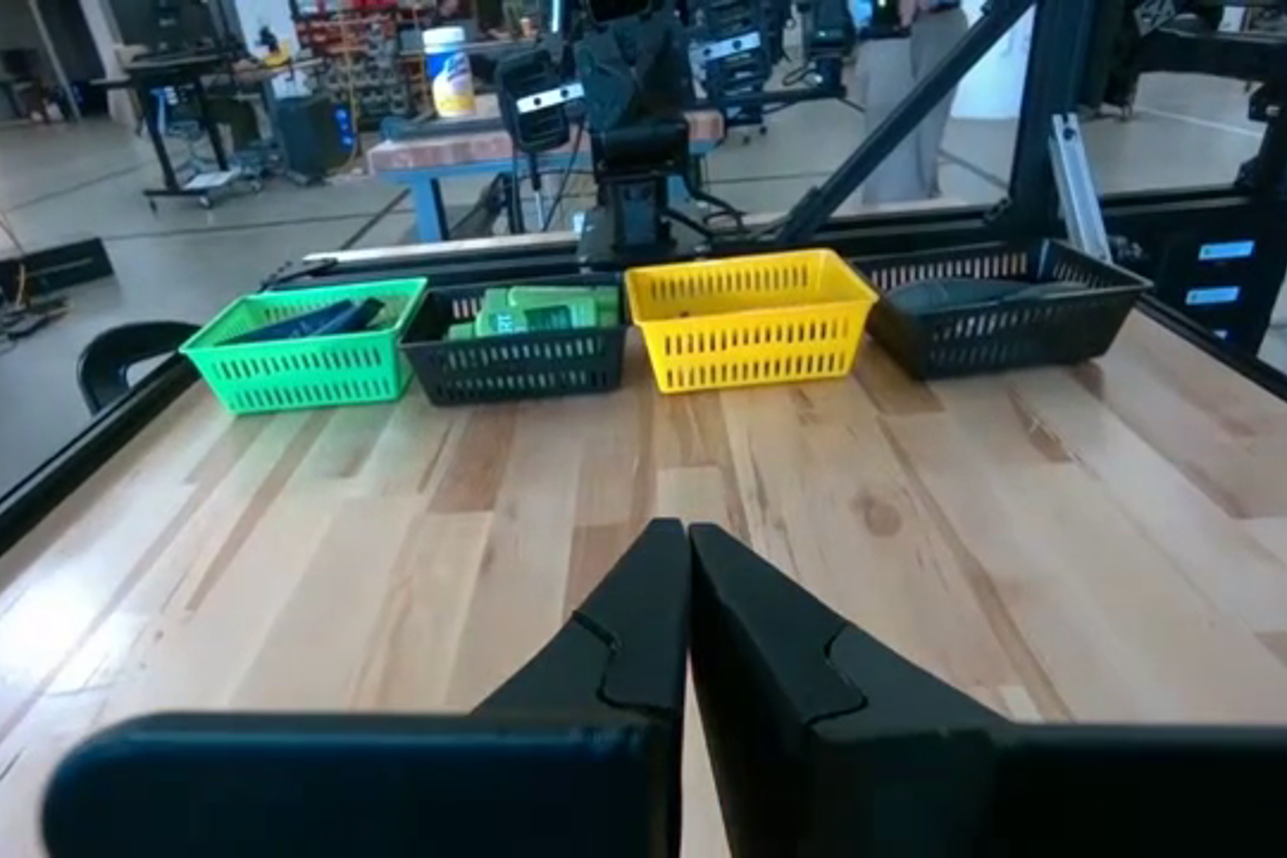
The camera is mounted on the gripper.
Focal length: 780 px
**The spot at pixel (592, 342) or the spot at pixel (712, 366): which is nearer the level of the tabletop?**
The spot at pixel (712, 366)

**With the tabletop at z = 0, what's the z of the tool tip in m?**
0.169 m

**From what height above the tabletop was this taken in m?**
0.242 m

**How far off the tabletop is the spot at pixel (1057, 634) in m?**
0.000 m

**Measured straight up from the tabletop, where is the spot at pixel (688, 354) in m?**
0.028 m

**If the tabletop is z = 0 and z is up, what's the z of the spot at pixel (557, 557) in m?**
0.000 m

